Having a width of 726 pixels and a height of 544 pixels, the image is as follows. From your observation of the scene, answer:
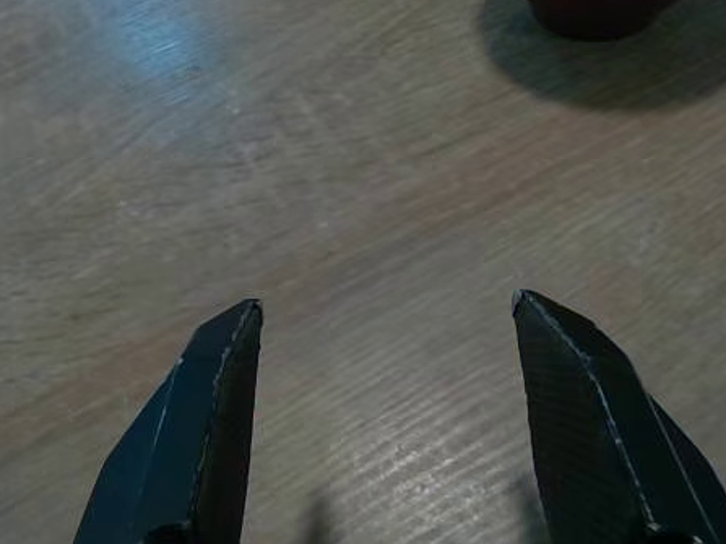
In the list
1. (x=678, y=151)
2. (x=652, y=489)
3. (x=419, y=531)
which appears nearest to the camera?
(x=652, y=489)

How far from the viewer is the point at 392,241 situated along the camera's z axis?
0.18 metres

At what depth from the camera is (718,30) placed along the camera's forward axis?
206mm

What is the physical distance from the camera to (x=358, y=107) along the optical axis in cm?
21.1

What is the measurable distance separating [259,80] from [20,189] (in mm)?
87

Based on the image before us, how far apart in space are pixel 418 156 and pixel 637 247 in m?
0.07

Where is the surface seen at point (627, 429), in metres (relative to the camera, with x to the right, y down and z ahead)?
(0.029, 0.017, 0.076)

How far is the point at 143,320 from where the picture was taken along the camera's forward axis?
181 millimetres

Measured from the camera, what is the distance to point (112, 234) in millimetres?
198

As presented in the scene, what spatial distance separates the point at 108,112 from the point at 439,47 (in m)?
0.12

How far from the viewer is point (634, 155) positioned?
0.19 m

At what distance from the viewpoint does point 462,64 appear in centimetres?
21.5

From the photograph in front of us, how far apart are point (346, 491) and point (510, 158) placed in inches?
4.03

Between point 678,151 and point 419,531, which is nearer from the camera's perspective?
point 419,531

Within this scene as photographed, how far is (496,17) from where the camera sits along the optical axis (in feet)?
0.74

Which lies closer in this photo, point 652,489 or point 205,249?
point 652,489

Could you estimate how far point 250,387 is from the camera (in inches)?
3.85

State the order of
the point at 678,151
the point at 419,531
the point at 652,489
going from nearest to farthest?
the point at 652,489, the point at 419,531, the point at 678,151

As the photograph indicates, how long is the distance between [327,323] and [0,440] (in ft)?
0.29

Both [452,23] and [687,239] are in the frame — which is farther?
[452,23]

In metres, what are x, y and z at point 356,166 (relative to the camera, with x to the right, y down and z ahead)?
(-0.002, -0.032, 0.199)

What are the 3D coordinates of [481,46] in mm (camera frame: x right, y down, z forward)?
(39, -75, 218)

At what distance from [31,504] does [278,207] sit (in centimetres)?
9.9
